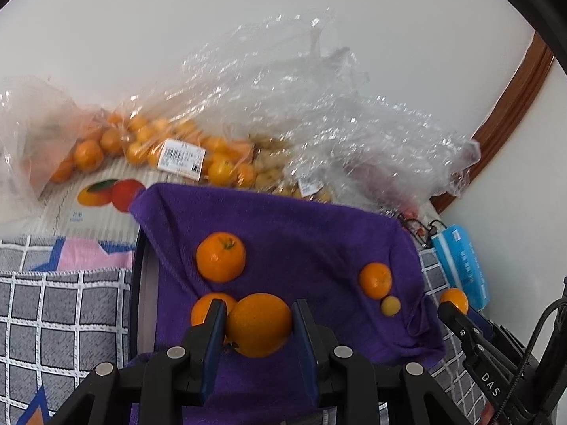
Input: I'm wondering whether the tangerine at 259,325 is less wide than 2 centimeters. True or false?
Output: False.
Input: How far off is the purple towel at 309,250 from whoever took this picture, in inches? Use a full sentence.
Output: The distance between the lens and the purple towel at 309,250 is 10.5 inches.
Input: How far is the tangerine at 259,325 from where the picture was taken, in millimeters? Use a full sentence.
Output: Relative to the camera, the tangerine at 259,325 sits at a depth of 107 millimeters.
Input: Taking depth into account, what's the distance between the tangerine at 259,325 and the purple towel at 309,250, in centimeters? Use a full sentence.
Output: In the real scene, the tangerine at 259,325 and the purple towel at 309,250 are separated by 17.2 centimeters, point to point.
